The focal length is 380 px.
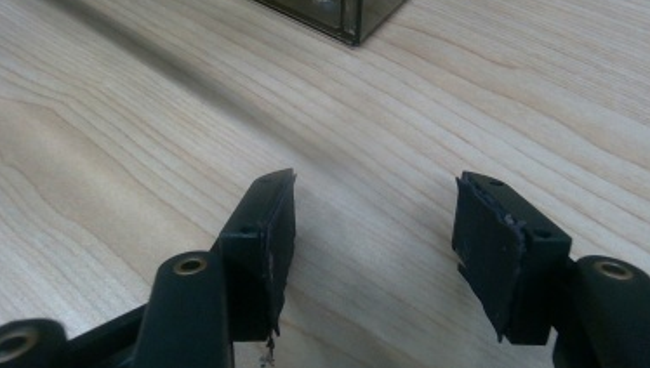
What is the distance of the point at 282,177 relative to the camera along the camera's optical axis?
0.09 meters

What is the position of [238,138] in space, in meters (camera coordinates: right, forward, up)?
(-0.029, 0.130, 0.016)

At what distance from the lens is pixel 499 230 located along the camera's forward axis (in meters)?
0.07

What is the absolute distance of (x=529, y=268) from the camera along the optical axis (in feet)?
0.21

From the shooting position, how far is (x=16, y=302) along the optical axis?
4.08 inches

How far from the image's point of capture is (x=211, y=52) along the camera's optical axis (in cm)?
15.2

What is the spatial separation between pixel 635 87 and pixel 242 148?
14.7 centimetres

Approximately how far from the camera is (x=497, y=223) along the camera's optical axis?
73 millimetres

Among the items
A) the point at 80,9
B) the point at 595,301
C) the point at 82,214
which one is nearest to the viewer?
the point at 595,301

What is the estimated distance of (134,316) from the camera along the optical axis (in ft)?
0.22

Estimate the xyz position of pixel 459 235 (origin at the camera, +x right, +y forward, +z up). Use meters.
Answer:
(0.036, 0.100, -0.014)

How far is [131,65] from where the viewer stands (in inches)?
5.87

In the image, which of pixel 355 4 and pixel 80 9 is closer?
pixel 355 4

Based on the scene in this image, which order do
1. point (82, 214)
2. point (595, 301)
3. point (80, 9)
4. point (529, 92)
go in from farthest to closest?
point (80, 9)
point (529, 92)
point (82, 214)
point (595, 301)

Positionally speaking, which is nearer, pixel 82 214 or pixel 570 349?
pixel 570 349

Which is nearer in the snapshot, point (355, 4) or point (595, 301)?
point (595, 301)

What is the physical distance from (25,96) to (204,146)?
0.07 m

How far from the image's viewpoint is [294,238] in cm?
10.8

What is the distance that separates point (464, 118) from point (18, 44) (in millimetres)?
179

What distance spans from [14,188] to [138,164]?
0.124 feet

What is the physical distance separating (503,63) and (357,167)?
0.08m

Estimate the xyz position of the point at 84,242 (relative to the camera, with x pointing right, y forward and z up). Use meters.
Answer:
(-0.070, 0.112, -0.017)

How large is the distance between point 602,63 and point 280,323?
0.507ft
